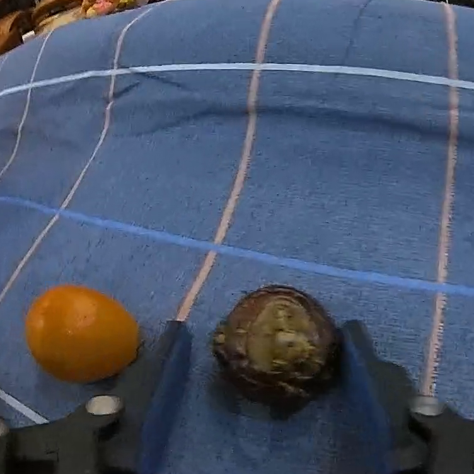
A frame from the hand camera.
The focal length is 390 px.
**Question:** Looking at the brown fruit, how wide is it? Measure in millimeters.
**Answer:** 35 mm

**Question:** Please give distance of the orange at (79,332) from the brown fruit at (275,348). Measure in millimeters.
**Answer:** 62 mm

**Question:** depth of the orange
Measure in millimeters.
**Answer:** 111 mm

